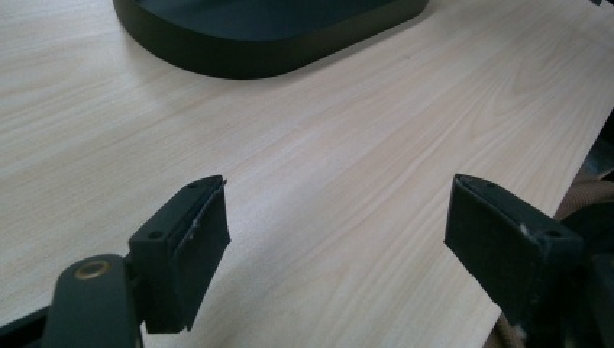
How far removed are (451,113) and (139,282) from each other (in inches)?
8.90

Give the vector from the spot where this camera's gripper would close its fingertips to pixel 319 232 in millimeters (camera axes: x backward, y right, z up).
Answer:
(-45, -3, -22)

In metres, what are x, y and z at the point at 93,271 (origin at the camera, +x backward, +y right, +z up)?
(-0.062, -0.042, -0.019)

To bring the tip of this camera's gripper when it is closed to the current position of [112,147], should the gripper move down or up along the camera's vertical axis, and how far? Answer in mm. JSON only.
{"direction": "up", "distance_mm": 21}

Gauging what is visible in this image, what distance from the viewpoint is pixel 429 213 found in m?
0.180

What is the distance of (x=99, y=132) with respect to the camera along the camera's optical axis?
0.515 ft

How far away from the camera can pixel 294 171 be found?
6.80 inches

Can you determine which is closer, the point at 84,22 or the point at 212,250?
the point at 212,250

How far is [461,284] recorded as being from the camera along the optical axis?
162 mm

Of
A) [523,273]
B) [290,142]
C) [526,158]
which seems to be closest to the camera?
[523,273]

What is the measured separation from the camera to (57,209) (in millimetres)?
135

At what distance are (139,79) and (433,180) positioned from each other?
18.3cm

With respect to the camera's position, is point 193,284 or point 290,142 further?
point 290,142

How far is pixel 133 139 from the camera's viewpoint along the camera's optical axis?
6.28 inches

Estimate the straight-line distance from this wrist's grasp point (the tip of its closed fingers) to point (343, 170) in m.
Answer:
0.069

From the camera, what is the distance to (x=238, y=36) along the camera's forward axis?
6.77 inches

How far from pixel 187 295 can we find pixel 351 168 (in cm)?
12.7

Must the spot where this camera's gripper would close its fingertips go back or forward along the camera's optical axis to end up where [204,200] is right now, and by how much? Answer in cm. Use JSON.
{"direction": "back", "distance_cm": 3.1}

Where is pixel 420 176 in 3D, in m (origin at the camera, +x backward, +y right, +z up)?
(-0.192, 0.069, -0.001)

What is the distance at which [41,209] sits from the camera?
0.133m

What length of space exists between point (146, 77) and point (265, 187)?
96 mm

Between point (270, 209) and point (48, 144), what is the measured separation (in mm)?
109

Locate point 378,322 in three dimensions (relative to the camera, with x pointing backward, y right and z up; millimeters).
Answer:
(-143, 33, -68)

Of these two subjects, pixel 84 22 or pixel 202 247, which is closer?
pixel 202 247

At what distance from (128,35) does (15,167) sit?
0.100 meters

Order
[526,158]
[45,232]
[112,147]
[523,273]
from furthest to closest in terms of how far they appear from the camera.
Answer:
[526,158], [112,147], [45,232], [523,273]

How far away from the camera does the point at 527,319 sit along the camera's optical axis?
6.8 cm
